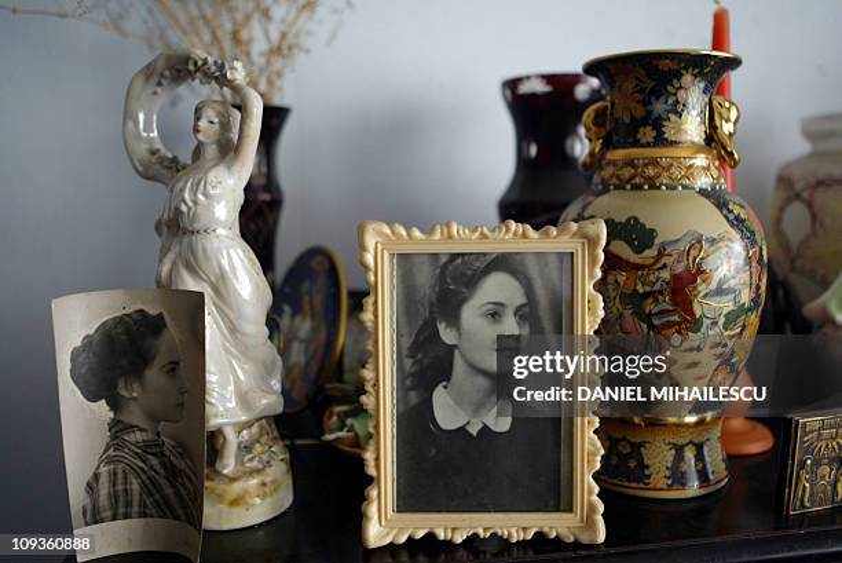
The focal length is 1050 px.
Operator: How far does the tall ceramic jar at [670, 256] lie from the point of view of this shot?
A) 177.5cm
B) 320.6cm
C) 98.3cm
D) 54.4cm
Robot: D
Operator: quick check: the black vase at [264, 193] or the ornate cream picture frame closer to cam?
A) the black vase
B) the ornate cream picture frame
Robot: B
Operator: How far away does the small ceramic figurine at [219, 275] sit from the point where this was shot?
A) 53.3cm
B) 30.2cm
Robot: A
Operator: Find out if the framed black and white portrait at [458, 383] is farther than 30cm from the camera
A) No
B) Yes
Robot: B
Operator: Tell me the distance between the black vase at [264, 193] and the ornate cream picture frame at [384, 381].
A) 22.4cm
B) 10.4cm
C) 4.8cm
Robot: A
Operator: what is distance of pixel [135, 380] to the camera
A) 51.8cm
B) 24.2cm
Robot: A
